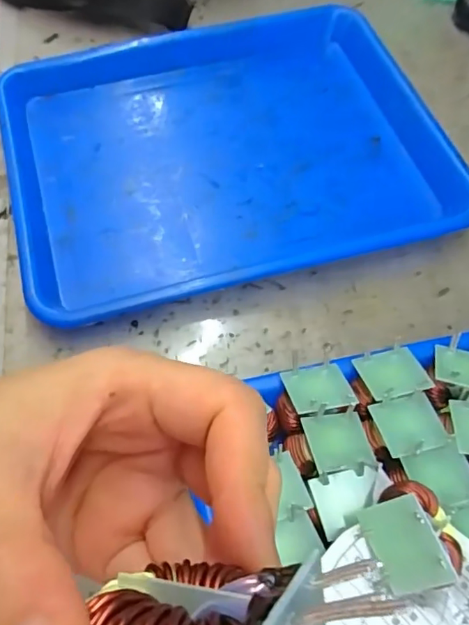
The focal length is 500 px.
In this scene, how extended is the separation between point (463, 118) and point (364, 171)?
11.2cm

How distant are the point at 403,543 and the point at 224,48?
40.4cm

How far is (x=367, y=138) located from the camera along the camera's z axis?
41.5 centimetres

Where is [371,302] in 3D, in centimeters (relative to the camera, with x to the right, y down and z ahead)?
(9.5, -0.8, 36.4)

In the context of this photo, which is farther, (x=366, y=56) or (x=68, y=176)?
(x=366, y=56)

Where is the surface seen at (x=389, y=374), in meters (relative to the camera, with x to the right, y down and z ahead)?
(0.086, 0.034, 0.296)

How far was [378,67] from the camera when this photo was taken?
1.417 ft

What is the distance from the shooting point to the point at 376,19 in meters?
0.49

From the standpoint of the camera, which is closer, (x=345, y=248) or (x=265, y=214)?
(x=345, y=248)

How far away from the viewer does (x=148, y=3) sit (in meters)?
0.45

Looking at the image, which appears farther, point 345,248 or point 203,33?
point 203,33

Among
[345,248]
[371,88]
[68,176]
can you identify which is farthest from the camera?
[371,88]

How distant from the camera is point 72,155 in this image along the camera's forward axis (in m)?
0.39

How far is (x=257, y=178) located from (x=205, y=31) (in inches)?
5.90

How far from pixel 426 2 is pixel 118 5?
0.994ft

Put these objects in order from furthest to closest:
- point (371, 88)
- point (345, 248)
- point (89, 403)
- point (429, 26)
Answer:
point (429, 26), point (371, 88), point (345, 248), point (89, 403)

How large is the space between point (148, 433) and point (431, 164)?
34.5 cm

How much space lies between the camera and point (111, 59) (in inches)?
16.20

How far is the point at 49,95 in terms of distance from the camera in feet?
1.36

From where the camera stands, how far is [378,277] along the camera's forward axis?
0.37 metres

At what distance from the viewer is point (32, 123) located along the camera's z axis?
39.9 centimetres

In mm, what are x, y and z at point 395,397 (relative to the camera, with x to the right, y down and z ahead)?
(87, 46, 291)

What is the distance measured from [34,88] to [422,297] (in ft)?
1.18
